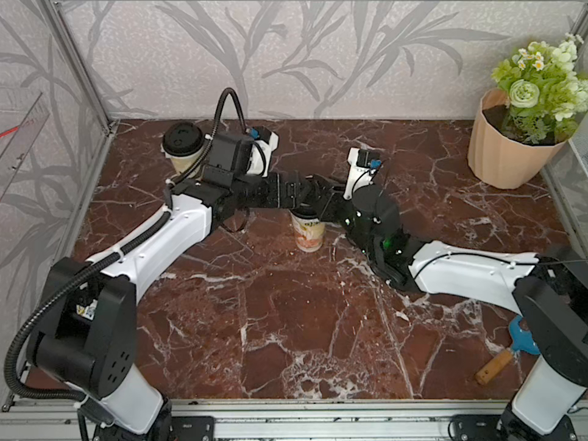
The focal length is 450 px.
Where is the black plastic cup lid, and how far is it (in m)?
(178, 139), 0.940 m
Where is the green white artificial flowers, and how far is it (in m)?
(543, 87), 0.886 m
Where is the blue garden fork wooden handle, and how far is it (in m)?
(492, 368), 0.815 m
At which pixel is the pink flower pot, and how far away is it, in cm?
(504, 160), 99.4 cm
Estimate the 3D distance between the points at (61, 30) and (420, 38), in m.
0.83
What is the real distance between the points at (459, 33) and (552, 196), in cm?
46.1
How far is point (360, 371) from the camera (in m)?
0.82
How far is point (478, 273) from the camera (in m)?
0.55
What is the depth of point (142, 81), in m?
1.17
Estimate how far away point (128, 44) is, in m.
1.08
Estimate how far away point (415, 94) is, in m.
1.22
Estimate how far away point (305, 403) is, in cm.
81.1
